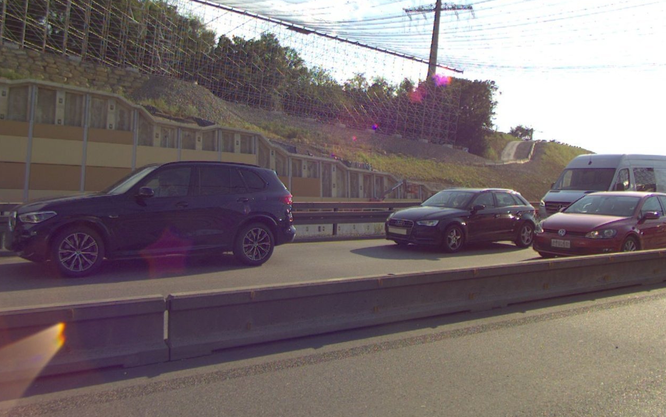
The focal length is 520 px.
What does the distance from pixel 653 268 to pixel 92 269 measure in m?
9.05

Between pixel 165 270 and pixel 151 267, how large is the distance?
17.6 inches

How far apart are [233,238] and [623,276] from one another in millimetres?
6220

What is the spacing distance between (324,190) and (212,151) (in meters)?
17.5

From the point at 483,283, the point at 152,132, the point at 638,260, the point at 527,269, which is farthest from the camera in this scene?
the point at 152,132

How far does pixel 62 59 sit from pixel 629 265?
71.1 metres

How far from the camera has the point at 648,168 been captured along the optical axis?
18.4 meters

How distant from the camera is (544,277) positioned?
7.48 metres

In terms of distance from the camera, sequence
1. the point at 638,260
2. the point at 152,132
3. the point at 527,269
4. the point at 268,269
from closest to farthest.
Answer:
the point at 527,269, the point at 268,269, the point at 638,260, the point at 152,132

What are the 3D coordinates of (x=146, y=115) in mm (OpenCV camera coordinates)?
(-20114, -9621, 54020)

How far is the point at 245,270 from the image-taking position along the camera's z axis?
836 cm

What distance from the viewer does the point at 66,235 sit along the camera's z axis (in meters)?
7.40

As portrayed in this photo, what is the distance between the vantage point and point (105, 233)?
772 centimetres

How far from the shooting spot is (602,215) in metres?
10.9

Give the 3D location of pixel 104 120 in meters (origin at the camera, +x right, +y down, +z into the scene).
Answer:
(-23.53, -8.58, 51.18)

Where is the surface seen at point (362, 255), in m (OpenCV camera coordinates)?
(0.54, 0.87, 10.30)

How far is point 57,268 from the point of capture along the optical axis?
7353 mm

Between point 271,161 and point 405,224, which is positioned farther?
point 271,161

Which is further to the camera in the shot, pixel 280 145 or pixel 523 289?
pixel 280 145

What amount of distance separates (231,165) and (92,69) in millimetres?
24746

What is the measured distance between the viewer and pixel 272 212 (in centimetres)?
945

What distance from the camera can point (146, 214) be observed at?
7980 mm

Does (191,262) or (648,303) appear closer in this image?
(648,303)
